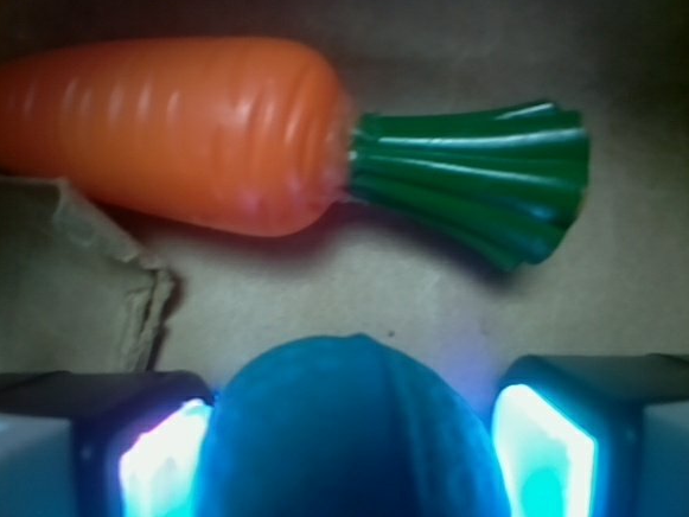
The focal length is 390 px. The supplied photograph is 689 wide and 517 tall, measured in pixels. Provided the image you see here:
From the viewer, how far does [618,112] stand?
2.92 inches

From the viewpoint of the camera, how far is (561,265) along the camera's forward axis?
7.3 cm

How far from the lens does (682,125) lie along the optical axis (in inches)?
2.88

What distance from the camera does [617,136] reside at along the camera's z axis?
0.074m

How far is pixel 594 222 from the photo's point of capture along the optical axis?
0.241ft

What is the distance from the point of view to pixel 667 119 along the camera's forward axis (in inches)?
2.89
